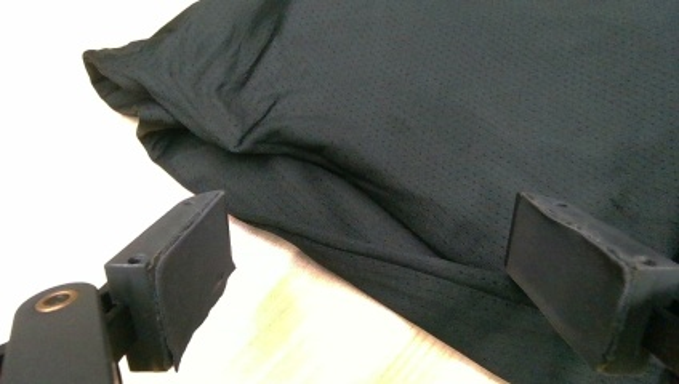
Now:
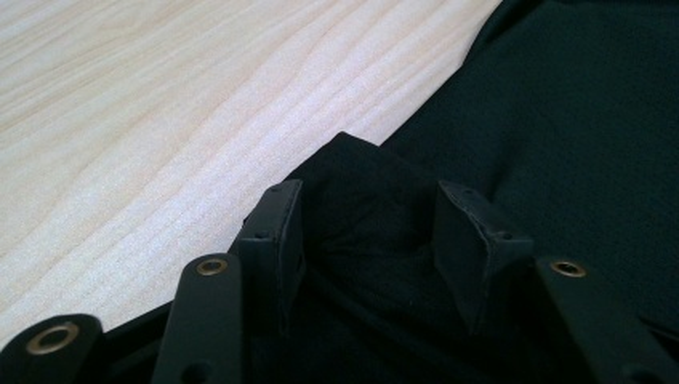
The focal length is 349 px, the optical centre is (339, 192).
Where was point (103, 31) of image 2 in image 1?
out of view
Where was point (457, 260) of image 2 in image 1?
on the gripper
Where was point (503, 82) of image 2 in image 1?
out of view
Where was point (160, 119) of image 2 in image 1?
out of view
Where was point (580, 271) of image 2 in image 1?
on the gripper
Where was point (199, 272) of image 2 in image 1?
on the gripper
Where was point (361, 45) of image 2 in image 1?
out of view
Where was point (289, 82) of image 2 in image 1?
out of view
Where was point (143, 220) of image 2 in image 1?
out of view
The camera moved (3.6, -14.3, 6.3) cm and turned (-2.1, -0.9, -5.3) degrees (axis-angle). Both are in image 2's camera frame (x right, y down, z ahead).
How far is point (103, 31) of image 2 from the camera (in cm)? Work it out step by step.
Match in image 1: out of view, so can't triangulate
Depth by eye ≈ 14.9 cm
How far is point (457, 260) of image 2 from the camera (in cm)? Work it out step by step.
Match in image 1: it moves with the camera, so can't triangulate
Depth by eye ≈ 8.5 cm
